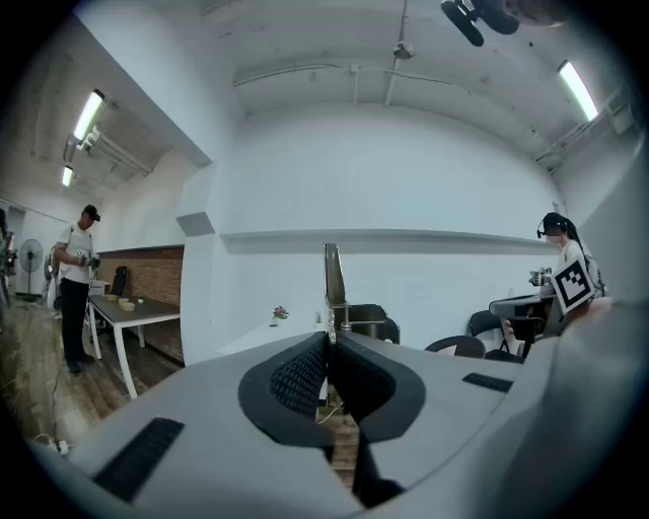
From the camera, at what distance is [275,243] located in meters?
1.343

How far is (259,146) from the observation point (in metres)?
1.352

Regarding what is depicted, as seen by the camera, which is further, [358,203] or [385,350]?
[358,203]

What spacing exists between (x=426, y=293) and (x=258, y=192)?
175.3 centimetres

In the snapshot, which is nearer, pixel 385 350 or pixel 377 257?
pixel 385 350

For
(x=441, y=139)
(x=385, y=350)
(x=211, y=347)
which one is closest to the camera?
(x=385, y=350)

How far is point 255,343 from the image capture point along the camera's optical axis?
79.7cm

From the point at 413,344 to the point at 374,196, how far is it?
1316mm

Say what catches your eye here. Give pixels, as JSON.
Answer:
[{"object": "person", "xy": [76, 284]}]

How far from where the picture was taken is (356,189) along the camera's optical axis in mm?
1194

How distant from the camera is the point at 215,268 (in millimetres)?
1183

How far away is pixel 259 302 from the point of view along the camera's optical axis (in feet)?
4.174

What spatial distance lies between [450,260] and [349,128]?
1682mm

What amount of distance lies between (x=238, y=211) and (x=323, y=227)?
0.794 meters

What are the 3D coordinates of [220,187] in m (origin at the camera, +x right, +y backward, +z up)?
(-0.988, -1.203, 0.686)

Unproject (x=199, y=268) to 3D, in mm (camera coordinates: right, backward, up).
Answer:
(-1143, -1161, -79)

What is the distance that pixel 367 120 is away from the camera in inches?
52.24

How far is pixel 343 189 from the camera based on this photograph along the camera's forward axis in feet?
3.942
